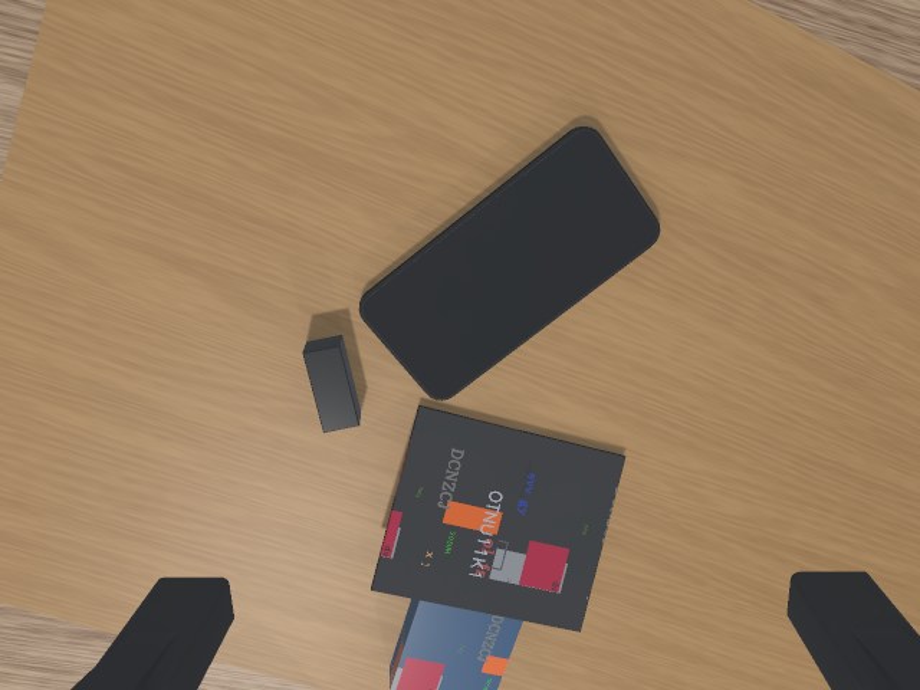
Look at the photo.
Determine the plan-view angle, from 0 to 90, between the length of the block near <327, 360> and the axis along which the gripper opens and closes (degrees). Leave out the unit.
82
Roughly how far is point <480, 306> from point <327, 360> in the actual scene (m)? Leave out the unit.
0.081
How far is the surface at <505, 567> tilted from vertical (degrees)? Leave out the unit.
74
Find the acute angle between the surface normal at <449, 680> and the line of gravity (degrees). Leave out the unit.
0
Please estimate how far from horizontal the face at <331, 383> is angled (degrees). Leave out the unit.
0
